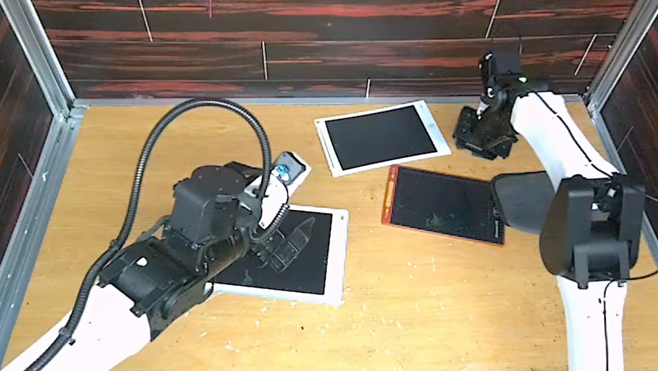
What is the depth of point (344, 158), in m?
1.12
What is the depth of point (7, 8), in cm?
103.6
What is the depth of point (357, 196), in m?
1.06
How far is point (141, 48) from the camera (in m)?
1.14
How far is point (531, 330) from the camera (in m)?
0.91
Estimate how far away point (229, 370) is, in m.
0.87
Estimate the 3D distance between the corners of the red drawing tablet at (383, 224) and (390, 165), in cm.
13.3
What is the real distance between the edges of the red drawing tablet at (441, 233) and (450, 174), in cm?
13.5
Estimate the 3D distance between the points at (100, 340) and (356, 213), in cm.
62.6
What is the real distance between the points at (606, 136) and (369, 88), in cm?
53.2
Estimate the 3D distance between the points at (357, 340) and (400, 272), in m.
0.14
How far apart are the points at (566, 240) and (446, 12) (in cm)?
55.8
